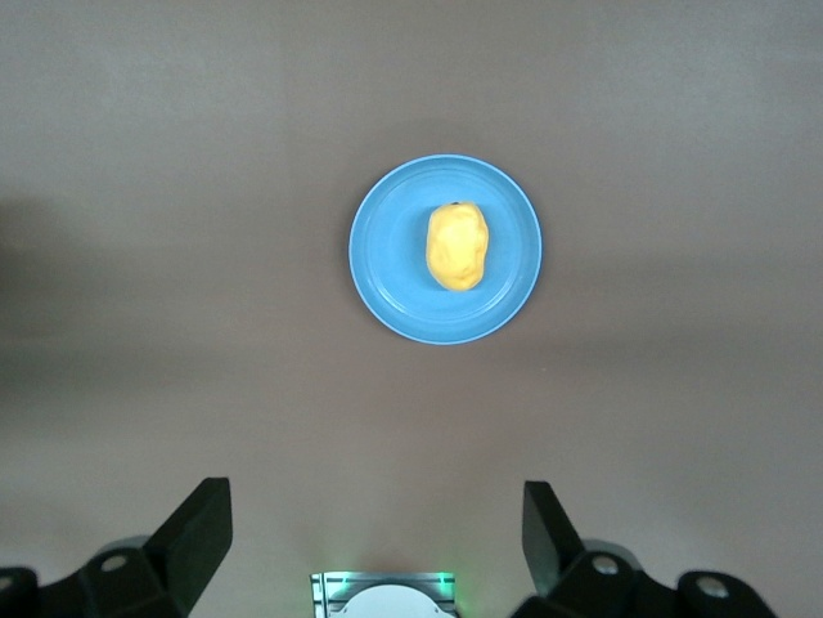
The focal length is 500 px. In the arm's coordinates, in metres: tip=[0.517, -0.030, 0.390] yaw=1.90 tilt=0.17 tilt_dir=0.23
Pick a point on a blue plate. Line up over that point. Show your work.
Blue plate: at (395, 283)
Where the gripper would land: (407, 266)
Offset right in the picture ≈ -0.013 m
Offset up in the picture ≈ -0.019 m
Picture right, in the arm's axes = (cos(yaw), sin(yaw)) = (cos(1.90), sin(1.90)) = (-0.323, 0.946)
Picture up, in the arm's axes = (-sin(yaw), cos(yaw)) = (-0.946, -0.323)
Move = offset right × picture right + offset up × picture up = -0.013 × (-0.323, 0.946) + (-0.019) × (-0.946, -0.323) = (0.022, -0.006) m
New position = tip + move = (0.517, -0.030) + (0.022, -0.006) = (0.539, -0.036) m
Distance to move = √(0.022² + (-0.006)²) = 0.023 m
Lined up before moving (within 0.02 m)? 0.023 ≥ 0.02, so no
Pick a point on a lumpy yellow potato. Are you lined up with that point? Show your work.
Lumpy yellow potato: at (458, 231)
Where the gripper would land: (407, 266)
Offset right in the picture ≈ 0.051 m
Offset up in the picture ≈ 0.043 m
Picture right, in the arm's axes = (cos(yaw), sin(yaw)) = (cos(1.90), sin(1.90)) = (-0.323, 0.946)
Picture up, in the arm's axes = (-sin(yaw), cos(yaw)) = (-0.946, -0.323)
Move = offset right × picture right + offset up × picture up = 0.051 × (-0.323, 0.946) + 0.043 × (-0.946, -0.323) = (-0.057, 0.034) m
New position = tip + move = (0.517, -0.030) + (-0.057, 0.034) = (0.460, 0.004) m
Distance to move = √((-0.057)² + 0.034²) = 0.066 m
Lined up (within 0.02 m)? 0.066 ≥ 0.02, so no
